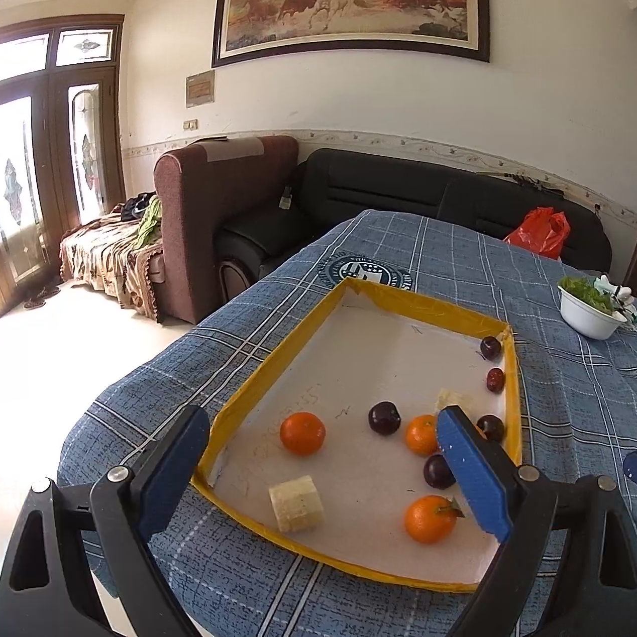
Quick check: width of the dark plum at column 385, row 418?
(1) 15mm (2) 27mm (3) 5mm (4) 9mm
(2)
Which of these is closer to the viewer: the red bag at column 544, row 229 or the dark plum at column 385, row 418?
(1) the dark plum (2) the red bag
(1)
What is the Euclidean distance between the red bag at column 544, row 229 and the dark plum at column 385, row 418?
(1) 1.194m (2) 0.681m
(1)
